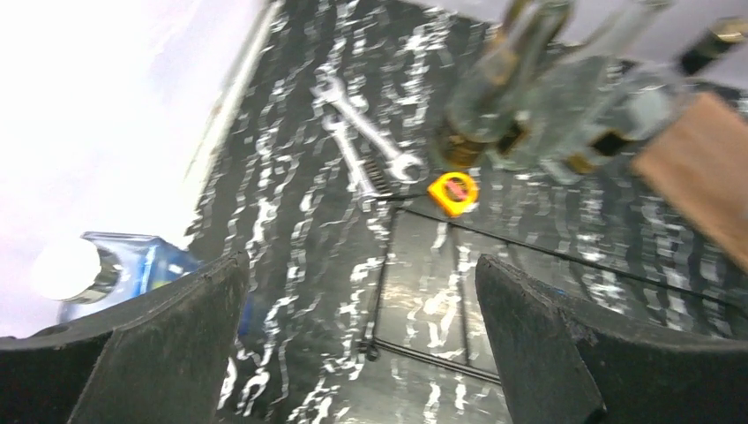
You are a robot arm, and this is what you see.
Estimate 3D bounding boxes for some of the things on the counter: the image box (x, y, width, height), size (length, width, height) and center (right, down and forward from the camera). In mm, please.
yellow tape measure: [428, 172, 51, 45], [60, 59, 22], [116, -28, 562] mm

